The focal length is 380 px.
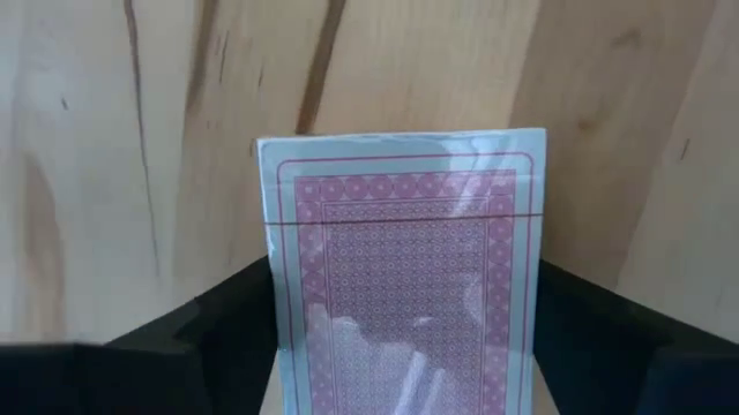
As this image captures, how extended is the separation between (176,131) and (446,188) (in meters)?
0.073

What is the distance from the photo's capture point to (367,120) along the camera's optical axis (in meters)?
0.099

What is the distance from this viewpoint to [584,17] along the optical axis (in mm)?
92

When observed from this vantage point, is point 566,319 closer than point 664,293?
Yes

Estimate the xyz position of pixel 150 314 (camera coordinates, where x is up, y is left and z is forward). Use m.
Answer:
(-0.032, 0.066, 0.112)

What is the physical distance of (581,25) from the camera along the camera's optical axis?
0.304 ft

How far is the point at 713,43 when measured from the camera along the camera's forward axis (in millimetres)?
93

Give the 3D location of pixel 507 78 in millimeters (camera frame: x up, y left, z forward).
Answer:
(33, -35, 96)

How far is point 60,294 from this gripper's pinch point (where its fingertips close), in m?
0.104

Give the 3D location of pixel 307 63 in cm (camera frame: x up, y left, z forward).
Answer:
(3.7, 1.6, 9.6)

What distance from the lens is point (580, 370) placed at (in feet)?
0.250

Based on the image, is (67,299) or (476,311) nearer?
(476,311)

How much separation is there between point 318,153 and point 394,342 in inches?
1.89

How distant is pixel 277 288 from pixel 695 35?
0.120m

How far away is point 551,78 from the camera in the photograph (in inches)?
3.76

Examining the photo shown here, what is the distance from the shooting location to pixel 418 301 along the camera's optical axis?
88 mm

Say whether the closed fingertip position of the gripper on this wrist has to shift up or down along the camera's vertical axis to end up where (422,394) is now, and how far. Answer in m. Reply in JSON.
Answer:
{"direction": "down", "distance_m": 0.028}

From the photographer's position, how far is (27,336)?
0.115 metres

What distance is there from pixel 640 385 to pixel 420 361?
4.4 centimetres

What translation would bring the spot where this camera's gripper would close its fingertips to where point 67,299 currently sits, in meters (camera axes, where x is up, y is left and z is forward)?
(-0.009, 0.102, 0.003)

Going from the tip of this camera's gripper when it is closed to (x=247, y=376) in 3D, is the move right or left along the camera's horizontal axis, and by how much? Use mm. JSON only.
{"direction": "left", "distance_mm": 35}

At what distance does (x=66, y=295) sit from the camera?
0.112 metres

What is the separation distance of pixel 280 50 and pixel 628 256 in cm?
11.1

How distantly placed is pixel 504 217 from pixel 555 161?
30 millimetres
